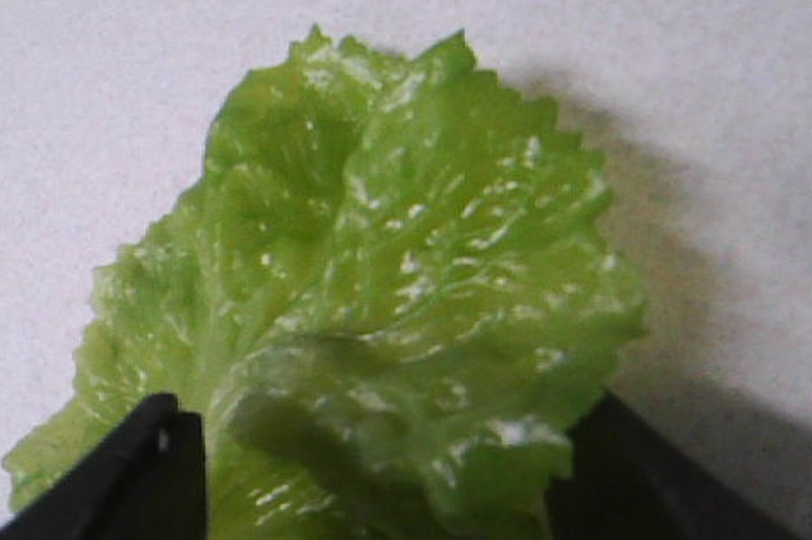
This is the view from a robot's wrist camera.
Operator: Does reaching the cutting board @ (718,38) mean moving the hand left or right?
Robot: Right.
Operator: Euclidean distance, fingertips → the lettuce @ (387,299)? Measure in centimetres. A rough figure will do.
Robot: Approx. 2cm.
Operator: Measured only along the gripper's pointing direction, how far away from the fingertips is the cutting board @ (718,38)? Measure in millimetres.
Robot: Approx. 43mm.
